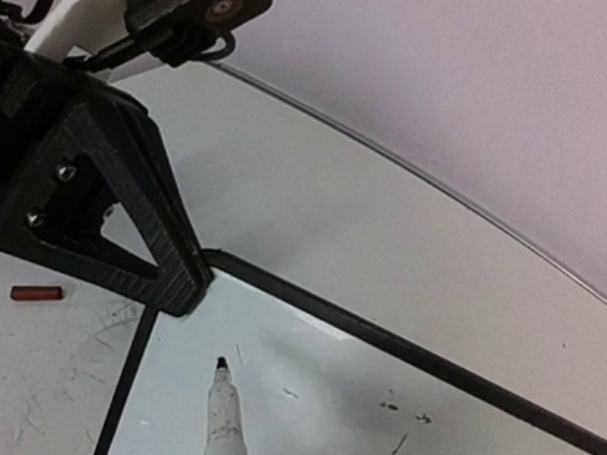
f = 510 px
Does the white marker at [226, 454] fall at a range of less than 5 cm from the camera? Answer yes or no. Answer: no
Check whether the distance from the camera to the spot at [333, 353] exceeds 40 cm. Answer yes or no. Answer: no
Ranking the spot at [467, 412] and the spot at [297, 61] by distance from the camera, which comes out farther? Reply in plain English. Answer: Probably the spot at [297, 61].
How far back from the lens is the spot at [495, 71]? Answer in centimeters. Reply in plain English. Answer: 51.1 cm, roughly.
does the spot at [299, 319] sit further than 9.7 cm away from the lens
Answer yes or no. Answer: yes
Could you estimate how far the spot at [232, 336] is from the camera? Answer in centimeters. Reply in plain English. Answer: It's 16.7 cm away.
